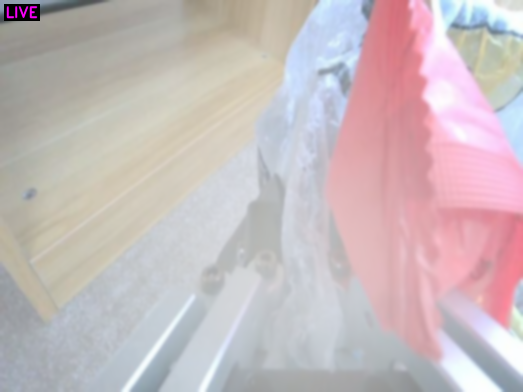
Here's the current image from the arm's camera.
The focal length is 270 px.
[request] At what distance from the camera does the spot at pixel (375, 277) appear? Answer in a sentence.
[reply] From where the picture was taken, the spot at pixel (375, 277) is about 0.079 metres away.
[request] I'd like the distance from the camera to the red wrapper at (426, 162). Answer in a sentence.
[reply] In this image, the depth of the red wrapper at (426, 162) is roughly 0.068 metres.
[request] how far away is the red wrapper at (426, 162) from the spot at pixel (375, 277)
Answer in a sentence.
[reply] As the crow flies, the spot at pixel (375, 277) to the red wrapper at (426, 162) is 0.028 metres.
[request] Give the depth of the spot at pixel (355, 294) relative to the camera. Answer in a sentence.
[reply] The spot at pixel (355, 294) appears at a camera distance of 0.094 metres.
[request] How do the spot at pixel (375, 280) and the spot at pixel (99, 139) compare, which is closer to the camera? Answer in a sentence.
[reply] From the camera's viewpoint, the closer of the spot at pixel (375, 280) and the spot at pixel (99, 139) is the spot at pixel (375, 280).
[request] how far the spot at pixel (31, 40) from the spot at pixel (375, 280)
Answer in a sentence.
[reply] The distance from the spot at pixel (31, 40) to the spot at pixel (375, 280) is 0.635 metres.
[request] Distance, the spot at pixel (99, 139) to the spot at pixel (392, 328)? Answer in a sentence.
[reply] The spot at pixel (99, 139) and the spot at pixel (392, 328) sit about 0.413 metres from each other.
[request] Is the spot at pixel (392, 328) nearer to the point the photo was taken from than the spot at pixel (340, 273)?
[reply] Yes.
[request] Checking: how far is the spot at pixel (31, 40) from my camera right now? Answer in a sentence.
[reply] The distance between the lens and the spot at pixel (31, 40) is 0.468 metres.
